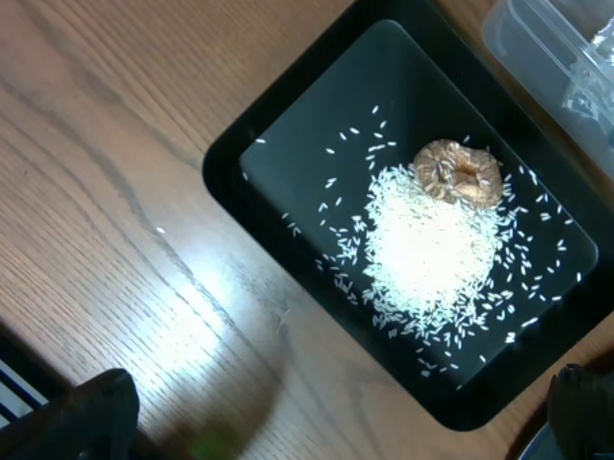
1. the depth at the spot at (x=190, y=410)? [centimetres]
Estimated at 35.6 centimetres.
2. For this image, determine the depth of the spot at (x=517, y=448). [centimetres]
34.1 centimetres, roughly.
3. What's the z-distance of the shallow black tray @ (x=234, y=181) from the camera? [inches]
The depth is 12.9 inches.
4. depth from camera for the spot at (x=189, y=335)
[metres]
It's about 0.349 metres away.
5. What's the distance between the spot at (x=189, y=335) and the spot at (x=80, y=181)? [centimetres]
~14.2 centimetres
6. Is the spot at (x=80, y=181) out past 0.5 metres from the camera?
no
